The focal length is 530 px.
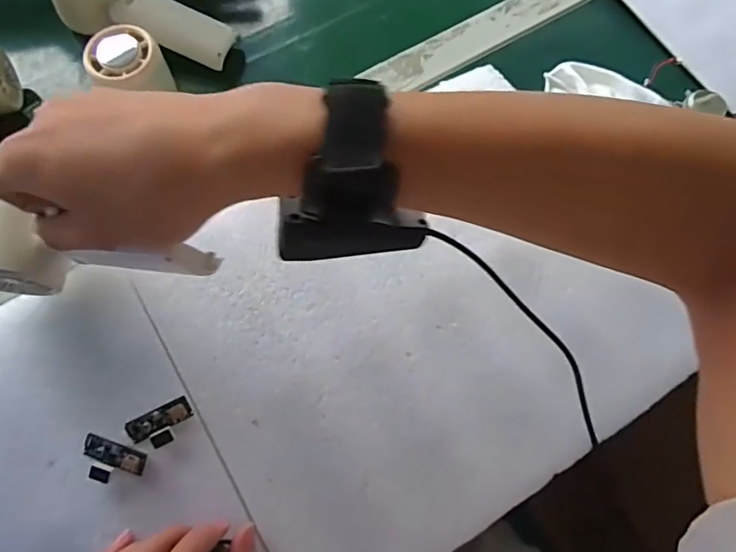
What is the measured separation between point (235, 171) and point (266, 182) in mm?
12

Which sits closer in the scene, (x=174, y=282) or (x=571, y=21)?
(x=174, y=282)

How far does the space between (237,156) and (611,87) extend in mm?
364

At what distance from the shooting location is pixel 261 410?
325 mm

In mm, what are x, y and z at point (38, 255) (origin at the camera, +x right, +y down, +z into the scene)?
(-192, -12, 302)

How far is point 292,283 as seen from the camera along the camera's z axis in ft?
1.166

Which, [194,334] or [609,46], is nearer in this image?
[194,334]

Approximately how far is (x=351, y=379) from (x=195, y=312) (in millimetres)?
112

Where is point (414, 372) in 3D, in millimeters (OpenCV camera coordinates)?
(30, 62, 339)

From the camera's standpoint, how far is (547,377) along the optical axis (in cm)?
33.3

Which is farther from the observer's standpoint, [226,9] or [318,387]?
[226,9]

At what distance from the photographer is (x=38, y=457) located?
12.17 inches

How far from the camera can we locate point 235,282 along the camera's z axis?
1.162ft

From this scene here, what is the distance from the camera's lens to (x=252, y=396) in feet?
1.077

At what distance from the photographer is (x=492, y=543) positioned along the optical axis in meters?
0.435

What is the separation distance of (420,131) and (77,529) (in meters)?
0.289

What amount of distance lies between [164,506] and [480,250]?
0.261 m

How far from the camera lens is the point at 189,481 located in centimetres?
30.9

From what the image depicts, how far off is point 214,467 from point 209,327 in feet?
0.287

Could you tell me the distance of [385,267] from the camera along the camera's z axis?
1.184ft

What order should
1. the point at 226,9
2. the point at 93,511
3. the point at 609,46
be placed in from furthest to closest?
the point at 226,9, the point at 609,46, the point at 93,511

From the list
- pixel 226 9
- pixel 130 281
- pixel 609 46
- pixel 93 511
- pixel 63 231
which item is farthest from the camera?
pixel 226 9

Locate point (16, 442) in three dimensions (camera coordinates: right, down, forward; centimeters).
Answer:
(-21.2, 10.1, 31.3)
